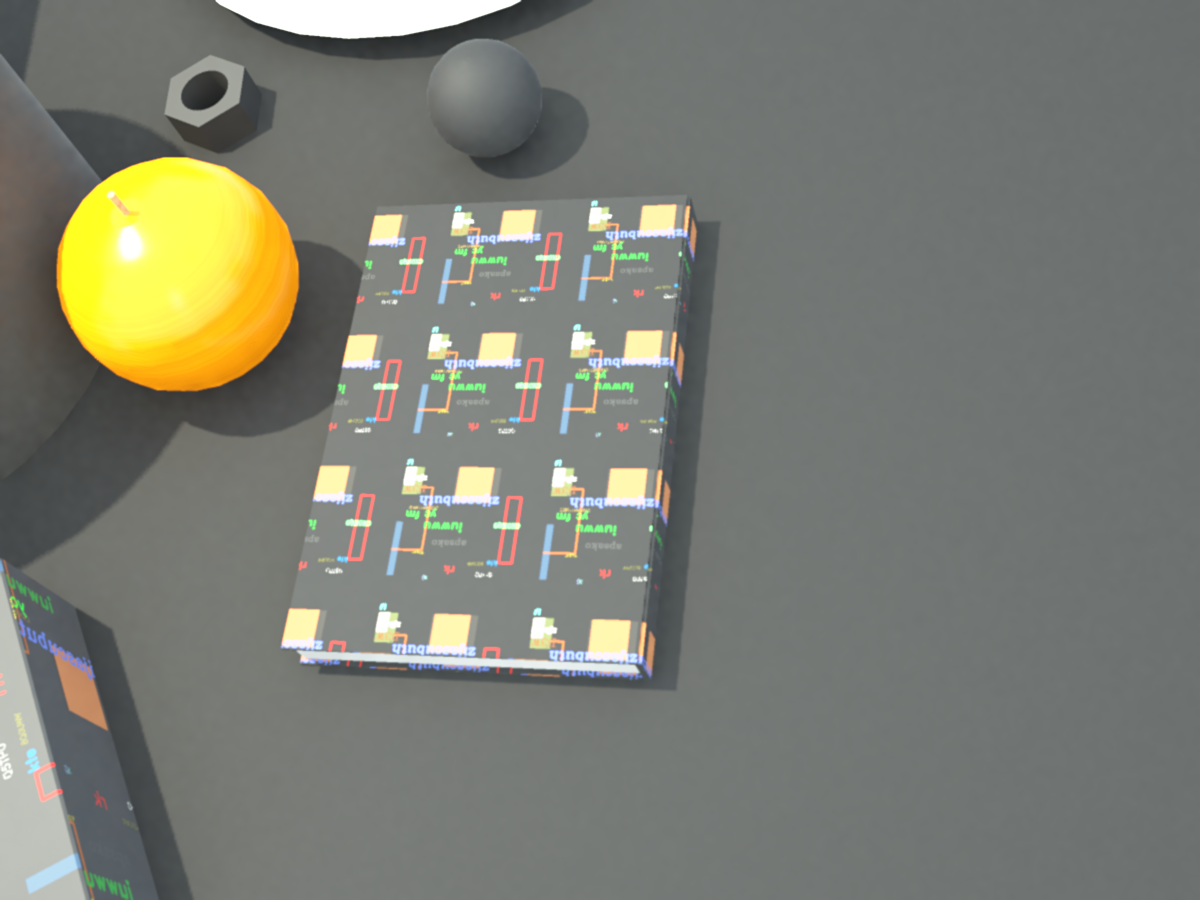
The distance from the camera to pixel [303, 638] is 46 centimeters.
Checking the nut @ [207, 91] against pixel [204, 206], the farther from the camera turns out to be the nut @ [207, 91].
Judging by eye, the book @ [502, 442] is 47 centimeters from the camera.
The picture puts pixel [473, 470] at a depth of 47 centimeters.
